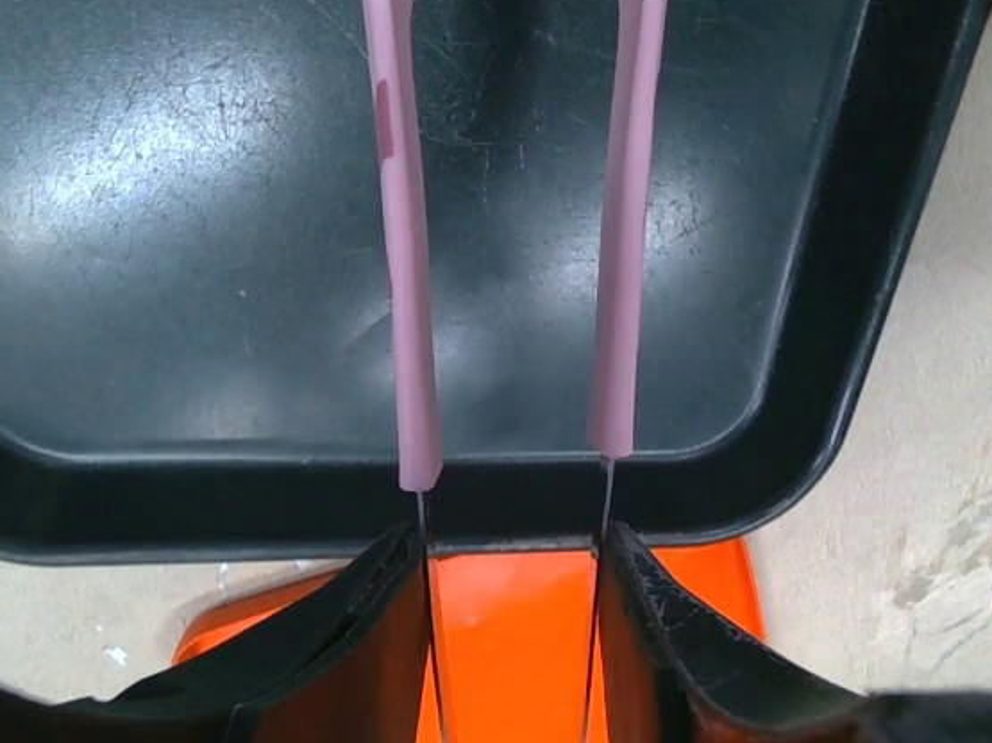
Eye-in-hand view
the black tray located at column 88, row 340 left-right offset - left: 4.2 in
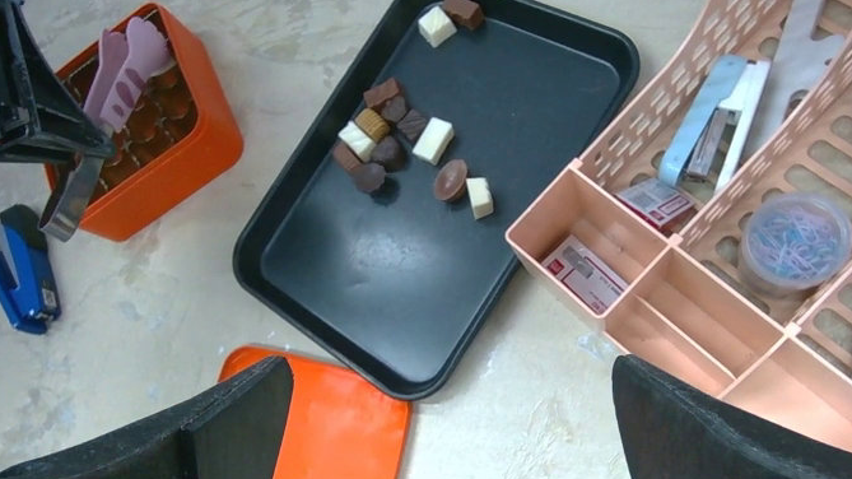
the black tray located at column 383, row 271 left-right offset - left: 2.4 in
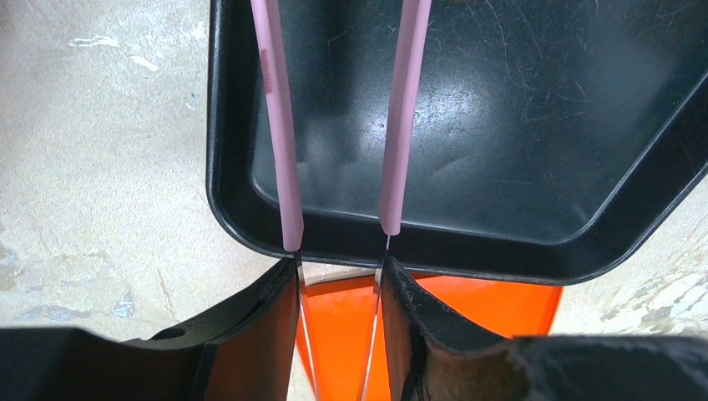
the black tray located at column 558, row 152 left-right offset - right: 4.6 in
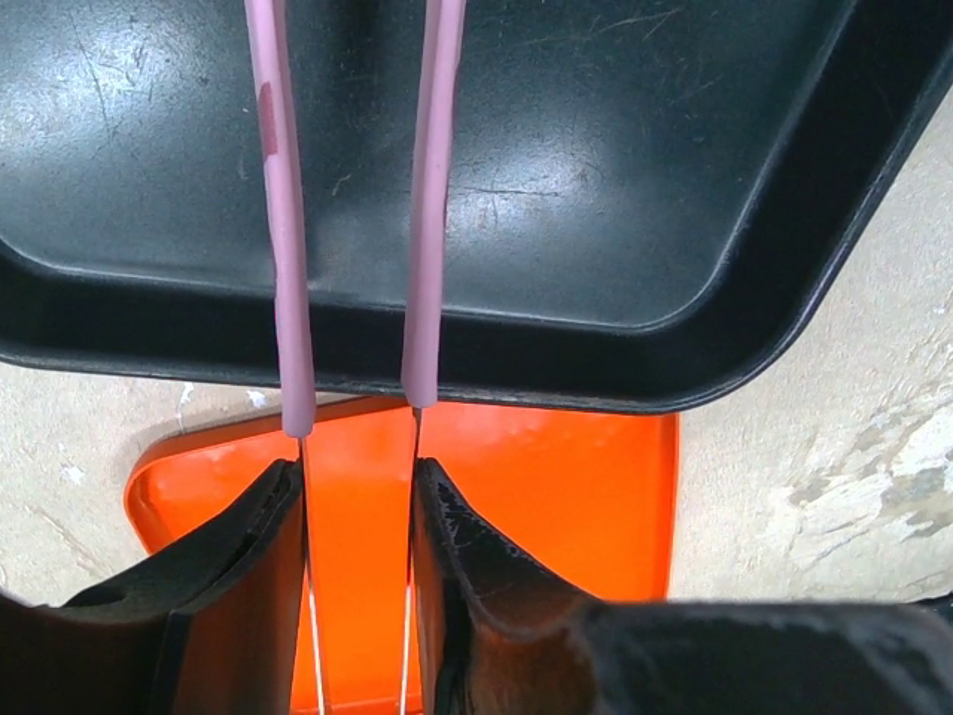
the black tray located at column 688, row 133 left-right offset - right: 3.4 in
